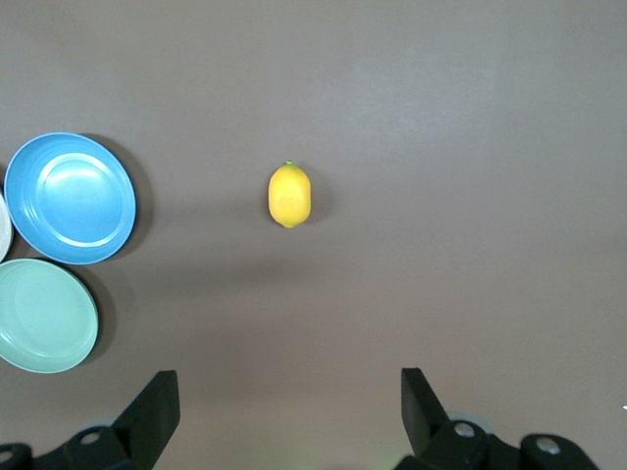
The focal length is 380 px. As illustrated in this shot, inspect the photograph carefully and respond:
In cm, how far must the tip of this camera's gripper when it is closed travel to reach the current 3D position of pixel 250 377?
53.1

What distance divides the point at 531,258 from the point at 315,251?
1.085 ft

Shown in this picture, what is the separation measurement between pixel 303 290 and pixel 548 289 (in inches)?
15.08

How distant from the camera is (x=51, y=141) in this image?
1.846 ft

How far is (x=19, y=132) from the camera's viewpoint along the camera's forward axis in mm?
577

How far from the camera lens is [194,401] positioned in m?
0.669

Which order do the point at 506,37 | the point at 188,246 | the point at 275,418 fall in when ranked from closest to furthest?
1. the point at 506,37
2. the point at 188,246
3. the point at 275,418

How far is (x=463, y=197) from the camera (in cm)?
56.2

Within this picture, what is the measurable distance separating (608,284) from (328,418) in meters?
0.501

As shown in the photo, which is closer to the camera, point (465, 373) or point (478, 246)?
point (478, 246)

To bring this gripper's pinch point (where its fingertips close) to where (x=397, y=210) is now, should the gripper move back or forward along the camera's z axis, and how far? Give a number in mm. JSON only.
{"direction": "forward", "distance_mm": 408}

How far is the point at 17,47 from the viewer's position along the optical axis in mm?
549

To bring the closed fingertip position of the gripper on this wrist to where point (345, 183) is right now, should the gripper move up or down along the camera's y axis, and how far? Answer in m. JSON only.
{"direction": "up", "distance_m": 0.139}

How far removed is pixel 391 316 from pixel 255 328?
22.4 cm

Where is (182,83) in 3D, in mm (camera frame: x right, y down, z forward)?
(-194, -222, 547)

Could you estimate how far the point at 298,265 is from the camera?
1.971 feet

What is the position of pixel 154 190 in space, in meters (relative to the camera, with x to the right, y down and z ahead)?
(-0.251, -0.072, 0.586)

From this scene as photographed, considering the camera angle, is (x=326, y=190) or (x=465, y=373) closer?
(x=326, y=190)

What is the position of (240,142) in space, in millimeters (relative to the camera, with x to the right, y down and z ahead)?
(-112, -140, 562)

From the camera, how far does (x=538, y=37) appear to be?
20.00 inches

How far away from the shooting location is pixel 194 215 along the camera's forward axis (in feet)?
1.940

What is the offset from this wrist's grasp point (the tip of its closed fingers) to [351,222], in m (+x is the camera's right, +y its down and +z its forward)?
(0.064, -0.081, 0.416)

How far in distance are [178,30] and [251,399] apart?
59.6cm

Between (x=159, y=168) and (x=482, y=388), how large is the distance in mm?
633

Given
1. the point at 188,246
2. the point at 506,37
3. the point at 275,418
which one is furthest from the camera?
the point at 275,418

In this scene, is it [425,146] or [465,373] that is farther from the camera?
[465,373]

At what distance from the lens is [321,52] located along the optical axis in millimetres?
527
